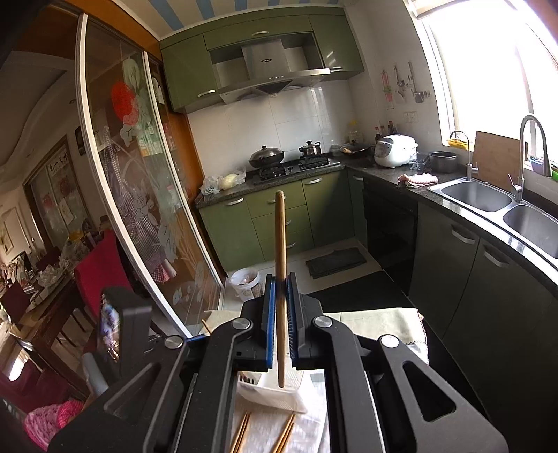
What's nearer the camera in this picture, the point at (264, 166) or the point at (121, 318)? Tell me briefly.

It looks like the point at (121, 318) is nearer.

Report the point-to-point distance between the point at (121, 318) and the point at (396, 272). Tell me briefly.

About 1.50 metres apart.

What's the distance from my viewpoint to the point at (191, 353)? Tell me briefly.

Somewhere near 0.07 metres.

How much distance separates the camera from the point at (320, 201)? Tell me briefly.

It's about 1.77 metres away.

